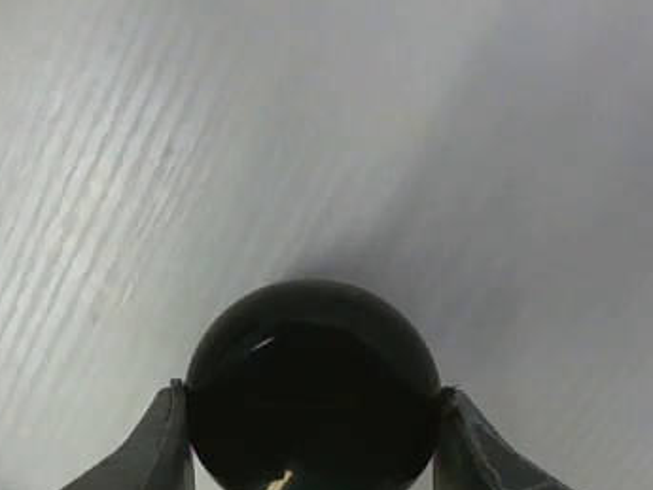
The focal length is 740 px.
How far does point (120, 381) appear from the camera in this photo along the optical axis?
16.4 cm

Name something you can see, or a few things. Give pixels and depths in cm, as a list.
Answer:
- round puck [313,403]: 12.9 cm
- glossy black case [301,352]: 12.8 cm

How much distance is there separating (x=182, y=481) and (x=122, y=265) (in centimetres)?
6.9

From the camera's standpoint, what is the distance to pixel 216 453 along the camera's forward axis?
5.15 inches

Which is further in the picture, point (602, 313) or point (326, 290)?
point (602, 313)

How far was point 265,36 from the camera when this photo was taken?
0.498 ft

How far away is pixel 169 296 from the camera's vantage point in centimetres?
16.1

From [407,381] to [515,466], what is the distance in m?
0.032

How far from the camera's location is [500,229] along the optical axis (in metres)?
0.155

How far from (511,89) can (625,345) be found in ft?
0.196

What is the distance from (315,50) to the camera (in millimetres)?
152

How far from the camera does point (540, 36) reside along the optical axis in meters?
0.149

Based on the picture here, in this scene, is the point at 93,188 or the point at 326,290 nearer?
the point at 326,290

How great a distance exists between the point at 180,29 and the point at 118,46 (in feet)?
0.043

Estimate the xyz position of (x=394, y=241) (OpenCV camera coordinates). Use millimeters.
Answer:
(14, -1, 157)

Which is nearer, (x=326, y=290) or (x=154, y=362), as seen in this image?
(x=326, y=290)

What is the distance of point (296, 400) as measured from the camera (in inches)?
5.09

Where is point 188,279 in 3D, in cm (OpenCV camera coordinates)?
(-3.0, 0.8, 16.0)
